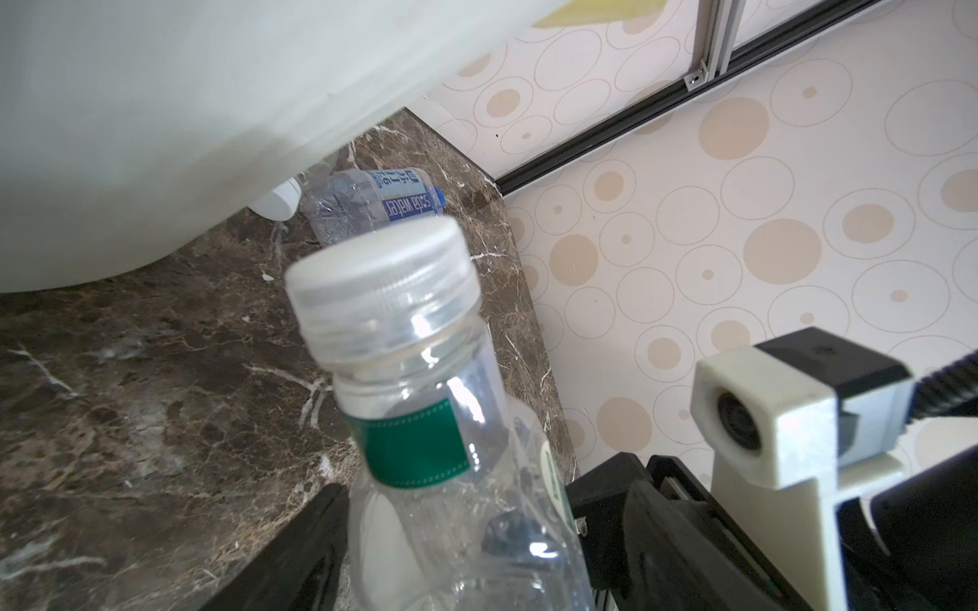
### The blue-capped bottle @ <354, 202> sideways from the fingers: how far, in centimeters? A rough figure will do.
9 to the left

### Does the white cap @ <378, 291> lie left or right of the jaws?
left

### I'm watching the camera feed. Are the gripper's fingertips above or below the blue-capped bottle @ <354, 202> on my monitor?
below

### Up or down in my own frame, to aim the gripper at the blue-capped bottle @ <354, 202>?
up

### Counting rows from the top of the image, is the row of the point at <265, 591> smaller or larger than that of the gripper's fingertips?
larger

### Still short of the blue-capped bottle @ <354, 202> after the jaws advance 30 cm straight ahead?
no

